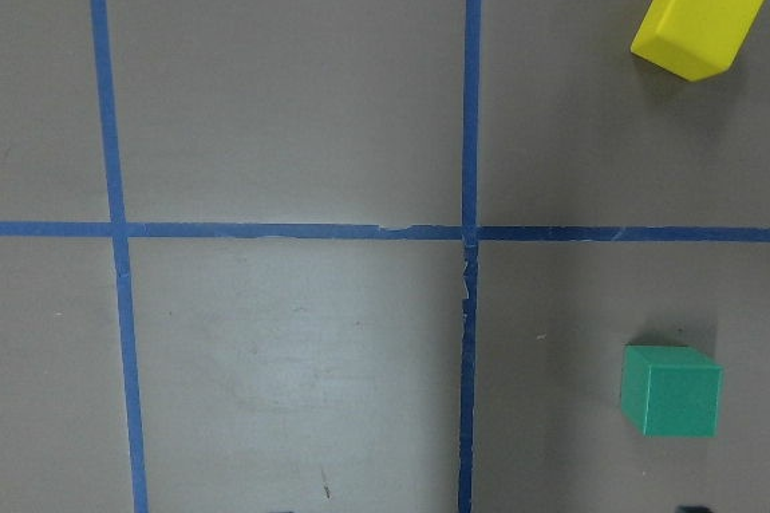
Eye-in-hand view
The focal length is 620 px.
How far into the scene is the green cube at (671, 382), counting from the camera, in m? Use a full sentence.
Seen from the camera, the green cube at (671, 382) lies at a depth of 0.400 m.
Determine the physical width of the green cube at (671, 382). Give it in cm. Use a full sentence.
To grasp the green cube at (671, 382), the gripper must open about 6.4 cm.
